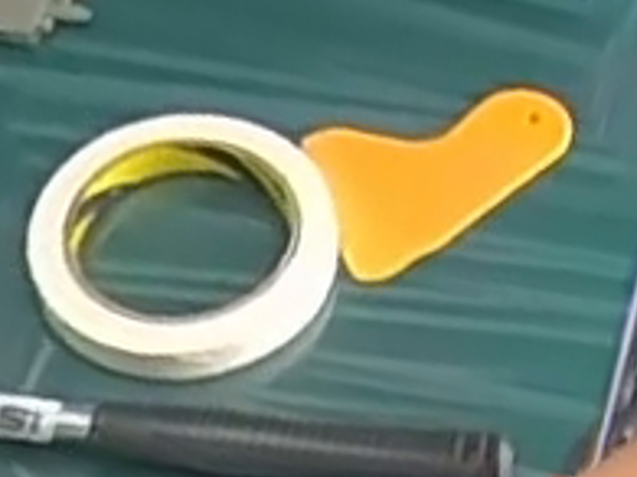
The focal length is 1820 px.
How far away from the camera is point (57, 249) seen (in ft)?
2.08

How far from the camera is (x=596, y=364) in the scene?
1046 mm

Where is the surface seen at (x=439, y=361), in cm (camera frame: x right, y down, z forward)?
(7.0, 7.1, 105.6)

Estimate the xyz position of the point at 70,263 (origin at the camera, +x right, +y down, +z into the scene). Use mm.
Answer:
(-83, 8, 636)

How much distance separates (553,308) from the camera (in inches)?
40.09

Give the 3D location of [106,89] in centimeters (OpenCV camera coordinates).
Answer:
(-10.4, -7.4, 91.8)

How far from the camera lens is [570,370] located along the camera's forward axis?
1.05m

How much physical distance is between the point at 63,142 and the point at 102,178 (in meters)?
0.30

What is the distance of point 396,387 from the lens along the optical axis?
1089mm

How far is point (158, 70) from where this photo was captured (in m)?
0.89

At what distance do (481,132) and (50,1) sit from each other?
0.18m

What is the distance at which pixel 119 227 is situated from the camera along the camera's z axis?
2.177 feet

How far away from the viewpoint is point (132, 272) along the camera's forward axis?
65.9 centimetres

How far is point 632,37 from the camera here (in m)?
0.79
